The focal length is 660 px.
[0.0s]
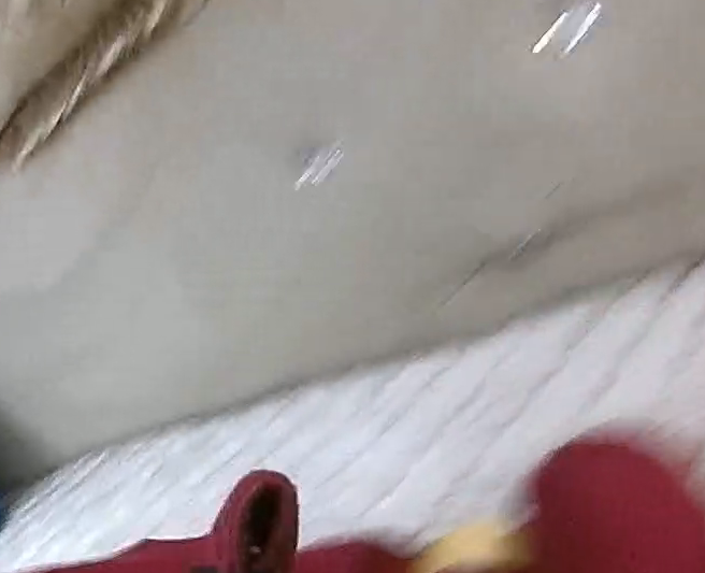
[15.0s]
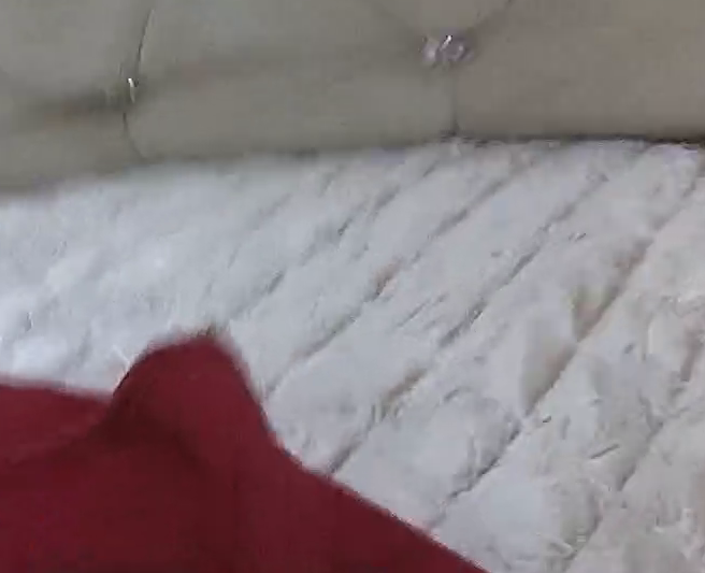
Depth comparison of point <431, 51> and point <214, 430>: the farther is point <431, 51>.
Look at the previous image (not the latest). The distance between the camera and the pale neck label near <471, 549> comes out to two hundred forty-four millimetres.
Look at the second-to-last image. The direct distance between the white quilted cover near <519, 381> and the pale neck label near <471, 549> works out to one hundred four millimetres.
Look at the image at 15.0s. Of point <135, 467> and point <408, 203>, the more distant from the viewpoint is point <408, 203>.
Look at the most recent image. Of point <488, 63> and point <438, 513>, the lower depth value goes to point <438, 513>.
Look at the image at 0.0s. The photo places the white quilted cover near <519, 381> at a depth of three hundred twenty-four millimetres.
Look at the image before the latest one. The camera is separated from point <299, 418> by four hundred six millimetres.
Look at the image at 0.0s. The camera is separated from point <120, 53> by three hundred forty-three millimetres.
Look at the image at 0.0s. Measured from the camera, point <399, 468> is three hundred twenty-two millimetres away.
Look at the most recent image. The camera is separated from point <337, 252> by two hundred forty-two millimetres.
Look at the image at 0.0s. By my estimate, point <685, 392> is two hundred sixty-one millimetres from the camera.
